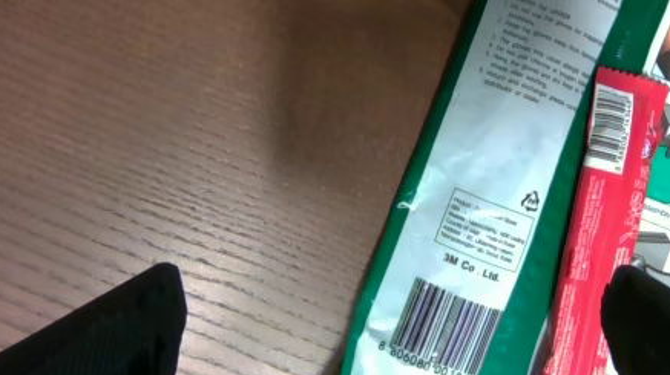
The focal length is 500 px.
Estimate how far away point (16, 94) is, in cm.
18.2
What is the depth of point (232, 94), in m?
0.192
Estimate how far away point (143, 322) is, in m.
0.082
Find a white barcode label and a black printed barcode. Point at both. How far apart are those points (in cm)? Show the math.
White barcode label: pixel (612, 106), depth ≈ 19.4 cm
Black printed barcode: pixel (445, 329), depth ≈ 19.1 cm
Gap in the image plane ≈ 10.8 cm
Depth gap = 19.4 − 19.1 = 0.3 cm
Total distance = √(gap in the image plane² + depth gap²) = √(10.8² + 0.3²) = 10.8 cm
